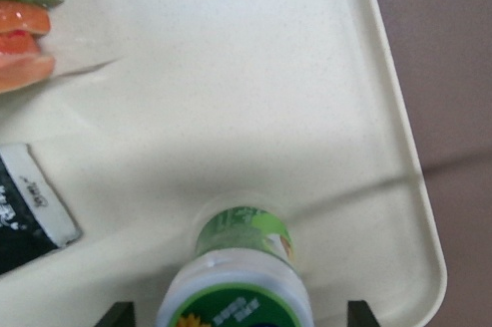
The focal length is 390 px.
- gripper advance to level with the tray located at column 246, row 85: 48 mm
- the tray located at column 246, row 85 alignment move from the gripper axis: 2 mm left, 92 mm up
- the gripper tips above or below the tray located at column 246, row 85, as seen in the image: below
